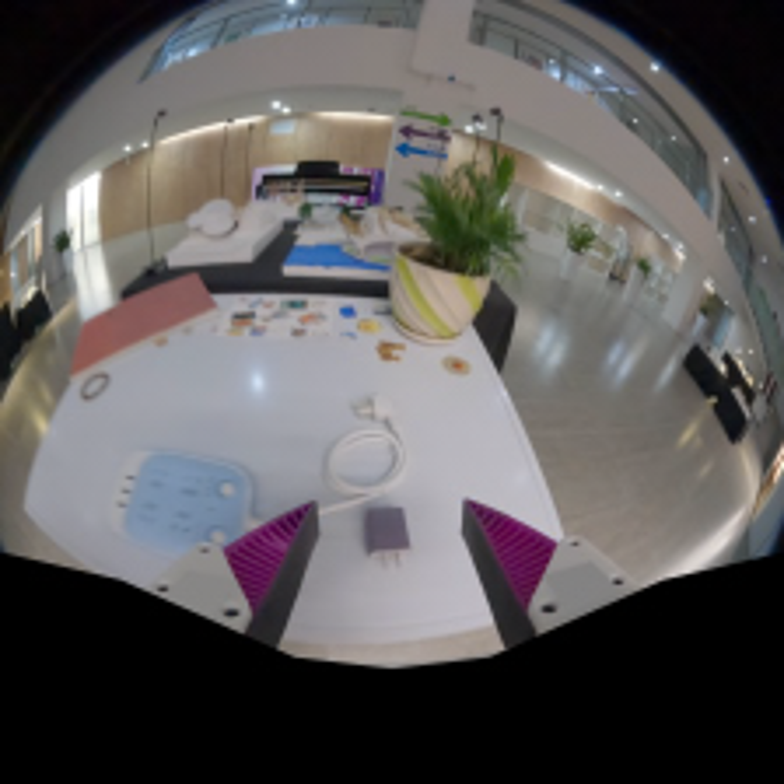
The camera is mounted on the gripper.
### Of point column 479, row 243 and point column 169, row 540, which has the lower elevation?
point column 169, row 540

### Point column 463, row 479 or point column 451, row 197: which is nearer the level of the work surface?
point column 463, row 479

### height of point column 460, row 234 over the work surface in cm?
21.2

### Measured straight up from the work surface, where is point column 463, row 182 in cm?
29.6

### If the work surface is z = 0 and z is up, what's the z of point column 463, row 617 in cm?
0.0

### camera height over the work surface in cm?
29.9

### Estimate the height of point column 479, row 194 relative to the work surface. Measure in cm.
28.2

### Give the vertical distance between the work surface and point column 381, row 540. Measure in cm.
2.2

